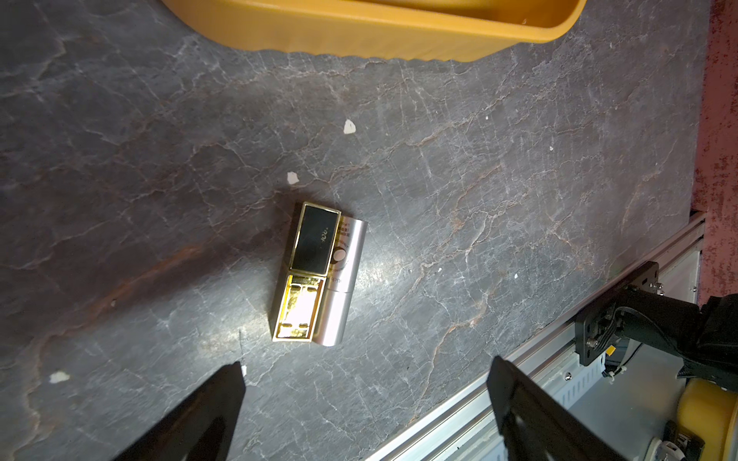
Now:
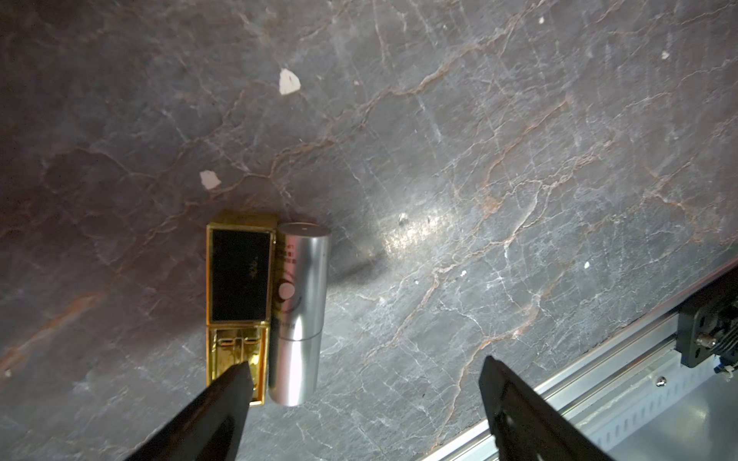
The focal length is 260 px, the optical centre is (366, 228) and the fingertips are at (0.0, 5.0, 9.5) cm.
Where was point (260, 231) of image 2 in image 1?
[332, 211]
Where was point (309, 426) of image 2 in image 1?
[323, 385]
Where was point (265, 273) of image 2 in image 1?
[330, 239]
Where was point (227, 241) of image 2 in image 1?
[312, 214]
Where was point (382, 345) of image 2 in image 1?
[383, 319]
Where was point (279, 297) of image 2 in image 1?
[333, 259]
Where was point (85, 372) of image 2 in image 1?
[170, 311]
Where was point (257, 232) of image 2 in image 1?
[331, 212]
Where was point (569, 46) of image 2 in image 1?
[501, 134]
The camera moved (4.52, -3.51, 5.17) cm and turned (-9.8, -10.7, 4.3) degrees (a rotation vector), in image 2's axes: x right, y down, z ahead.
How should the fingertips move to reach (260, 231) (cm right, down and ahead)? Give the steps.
In image 1: (332, 211)
Lens distortion: small
With the camera's turn undone = (332, 211) rotated by (9.8, 10.7, -4.3) degrees = (378, 166)
Shift in x = 378 - 260 = 118 px
Pixels from centre = 378 - 366 = 12 px
Depth = (focal length * move right - pixels from centre * move ahead) / shift = (260 * 4.52 - 12 * 5.17) / 118 = (1175.2 - 62.04) / 118 = 1113.16 / 118 = 9.4 cm
Right of the camera = (x - centre x) * depth / focal length = (260 - 366) * 9.4 / 260 = -3.8 cm
Down from the camera = (y - centre y) * depth / focal length = (231 - 228) * 9.4 / 260 = 0.1 cm
Offset = (right, down, depth) - fingertips = (-3.8, 0.1, 9.4) - (0.0, 5.0, 9.5) = (-3.8, -4.9, -0.1) cm
Between the fingers? no
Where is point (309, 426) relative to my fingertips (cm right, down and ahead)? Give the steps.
In image 1: (323, 385)
Lens distortion: small
With the camera's turn undone = (323, 385) rotated by (9.8, 10.7, -4.3) degrees = (383, 329)
Shift in y = 329 - 426 = -97 px
Pixels from centre = 329 - 228 = 101 px
Depth = (focal length * move down - pixels from centre * move ahead) / shift = (260 * (-3.51) - 101 * 5.17) / (-97) = (-912.6 - 522.17) / (-97) = -1434.77 / (-97) = 14.8 cm
Right of the camera ≈ -3.2 cm
Down from the camera ≈ 10.6 cm
Offset = (right, down, depth) - fingertips = (-3.2, 10.6, 14.8) - (0.0, 5.0, 9.5) = (-3.2, 5.6, 5.3) cm
Between the fingers? no
